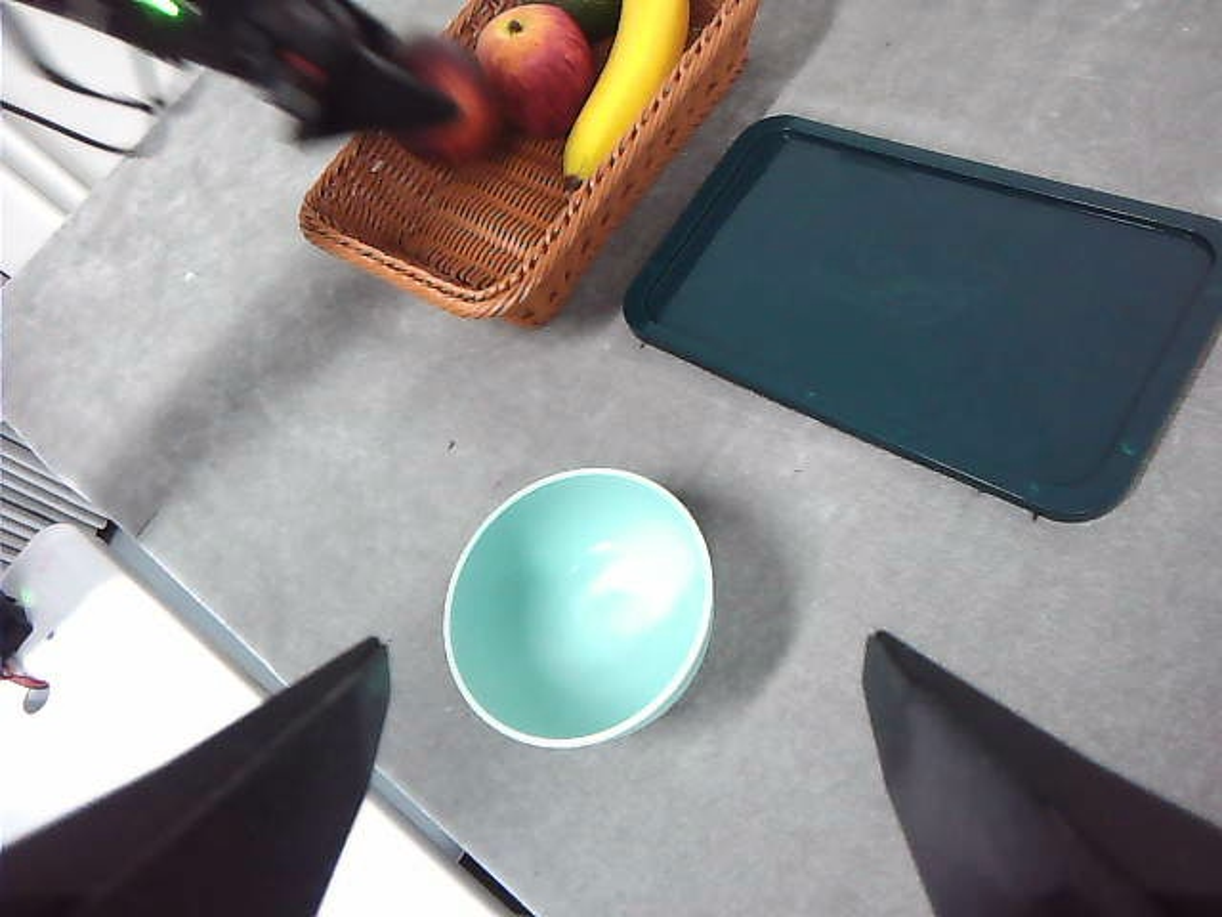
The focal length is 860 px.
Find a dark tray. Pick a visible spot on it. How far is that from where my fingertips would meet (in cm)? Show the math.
Where the fingertips would meet: at (633, 662), depth ≈ 12.3 cm
Dark tray: at (938, 304), depth ≈ 41.7 cm
Ahead = object depth − fingertip depth = 41.7 − 12.3 = 29.4 cm
Right of the fingertips ≈ 15.0 cm
Down from the fingertips ≈ -10.3 cm
Distance = √(ahead² + right² + down²) = √(29.4² + 15.0² + (-10.3)²) = 34.6 cm
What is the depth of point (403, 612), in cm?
44.7
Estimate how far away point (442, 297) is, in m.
0.45
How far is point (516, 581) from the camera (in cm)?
40.3
